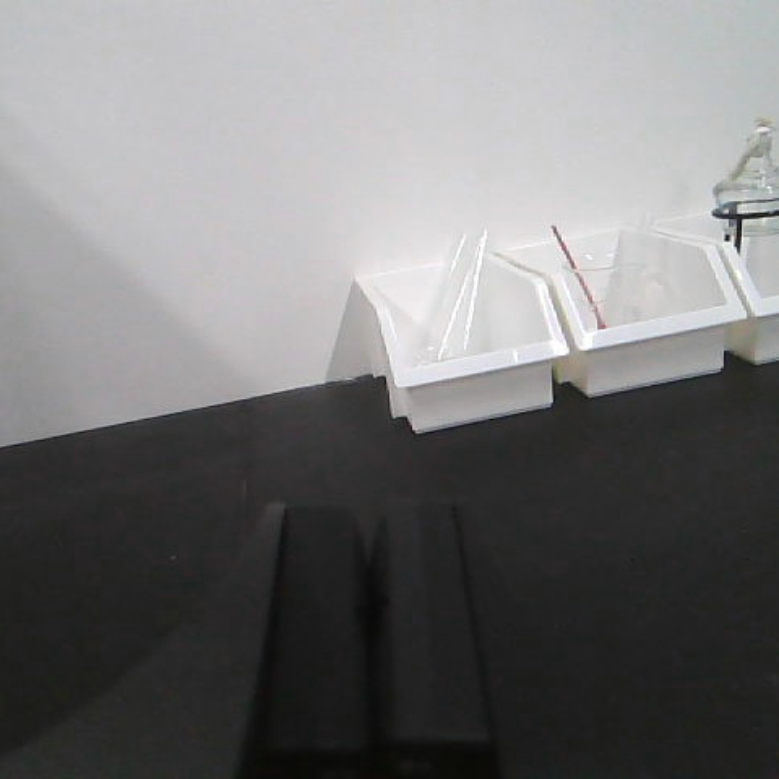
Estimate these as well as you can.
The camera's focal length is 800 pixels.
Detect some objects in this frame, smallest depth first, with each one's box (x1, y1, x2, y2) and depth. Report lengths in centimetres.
white plastic bin: [357, 256, 568, 433], 77.9 cm
white plastic bin: [503, 229, 745, 396], 84.5 cm
clear glass beaker: [563, 256, 651, 331], 90.3 cm

